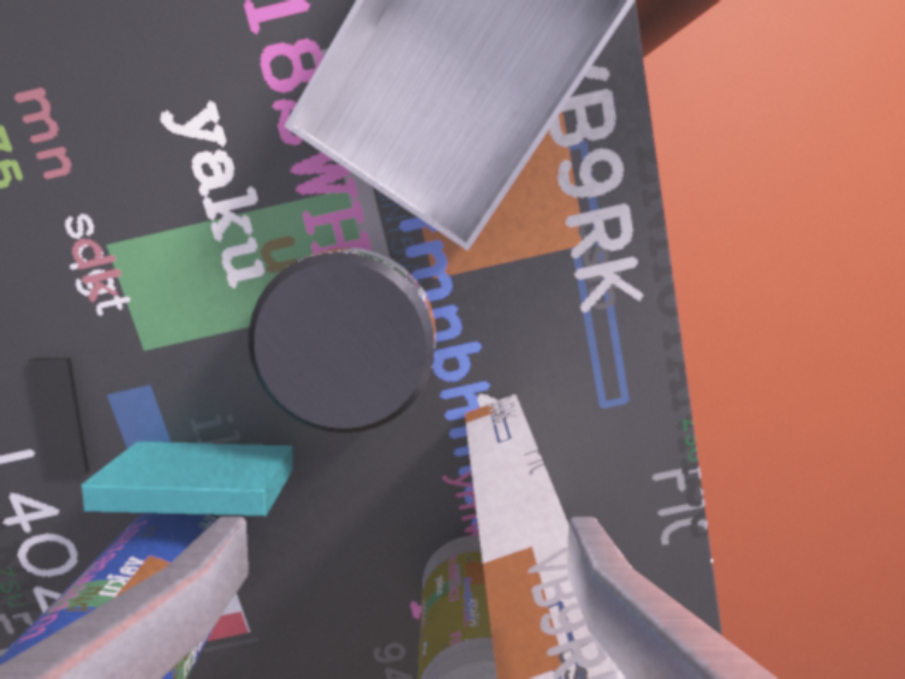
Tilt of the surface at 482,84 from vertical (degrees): 90
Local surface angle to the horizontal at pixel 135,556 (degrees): 90
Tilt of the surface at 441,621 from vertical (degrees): 0
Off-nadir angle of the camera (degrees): 13
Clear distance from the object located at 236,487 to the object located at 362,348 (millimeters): 28
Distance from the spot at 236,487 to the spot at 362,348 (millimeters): 84
